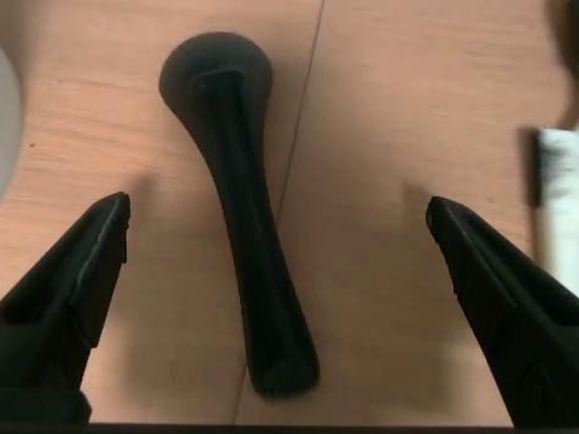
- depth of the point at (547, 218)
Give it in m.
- About 0.155m from the camera.
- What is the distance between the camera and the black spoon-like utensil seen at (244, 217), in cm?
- Estimated at 13.5cm.
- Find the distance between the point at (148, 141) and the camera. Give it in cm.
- About 16.0cm from the camera.
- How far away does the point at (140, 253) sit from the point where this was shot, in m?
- 0.145m or so.
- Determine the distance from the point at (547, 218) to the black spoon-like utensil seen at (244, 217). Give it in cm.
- Close to 11.2cm.
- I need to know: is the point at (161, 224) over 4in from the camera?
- Yes.
